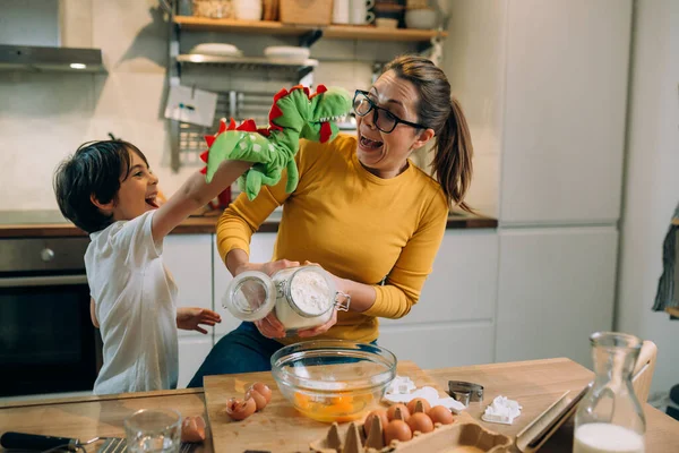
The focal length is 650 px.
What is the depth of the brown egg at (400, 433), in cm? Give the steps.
Endpoints: (383, 433), (412, 433)
Actual size ≈ 3.9 cm
Apparent size = 412 - 383 = 29 px
Distance = focal length * actual size / apparent size = 650 * 3.9 / 29 = 87.4 cm
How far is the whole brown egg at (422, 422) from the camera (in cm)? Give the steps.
Endpoints: (406, 422), (432, 422)
Actual size ≈ 3.7 cm
Apparent size = 432 - 406 = 26 px
Distance = focal length * actual size / apparent size = 650 * 3.7 / 26 = 92.5 cm
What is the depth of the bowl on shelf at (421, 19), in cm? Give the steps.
Endpoints: (404, 18), (437, 18)
Actual size ≈ 14.5 cm
Apparent size = 437 - 404 = 33 px
Distance = focal length * actual size / apparent size = 650 * 14.5 / 33 = 285.6 cm
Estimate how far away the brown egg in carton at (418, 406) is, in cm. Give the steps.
Endpoints: (406, 406), (430, 404)
Actual size ≈ 3.7 cm
Apparent size = sqrt((430 - 406)^2 + (406 - 404)^2) = 24 px
Distance = focal length * actual size / apparent size = 650 * 3.7 / 24 = 100.2 cm
